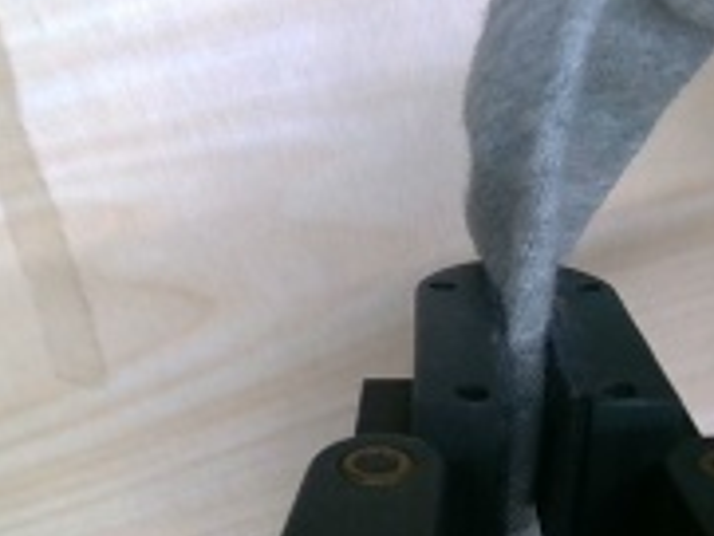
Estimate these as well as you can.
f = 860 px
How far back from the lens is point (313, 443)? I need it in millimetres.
I'd estimate 168 millimetres.
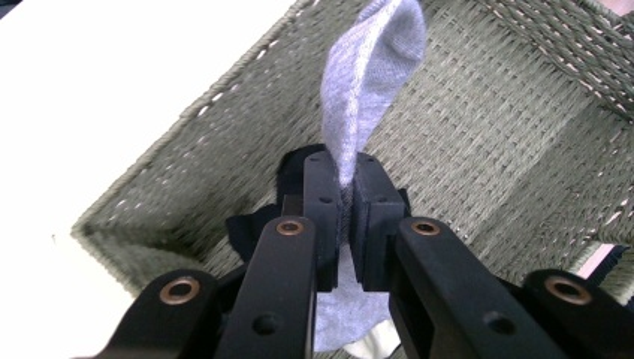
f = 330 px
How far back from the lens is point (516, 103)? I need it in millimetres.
I'd estimate 313 millimetres.
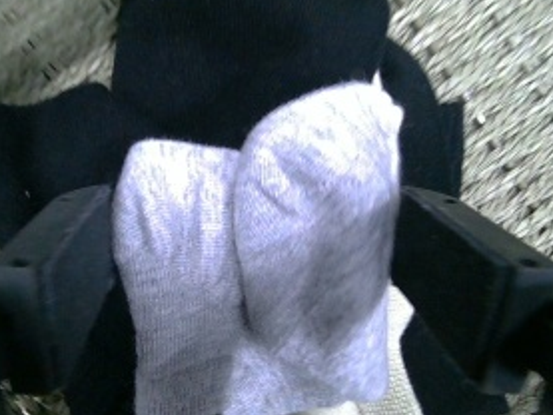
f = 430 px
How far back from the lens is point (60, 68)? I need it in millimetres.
I'd estimate 136 millimetres.
